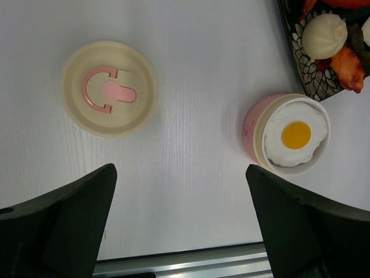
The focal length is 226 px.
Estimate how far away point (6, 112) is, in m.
0.267
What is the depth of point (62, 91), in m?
0.260
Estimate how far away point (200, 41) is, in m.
0.300
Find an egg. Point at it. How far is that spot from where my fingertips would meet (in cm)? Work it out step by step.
Where the fingertips would meet: pixel (183, 170), depth ≈ 14.9 cm
Egg: pixel (296, 135), depth ≈ 30.5 cm
Ahead = object depth - fingertip depth = 30.5 - 14.9 = 15.6 cm
Right of the fingertips ≈ 15.2 cm
Down from the fingertips ≈ -2.7 cm
Distance = √(ahead² + right² + down²) = √(15.6² + 15.2² + (-2.7)²) = 21.9 cm
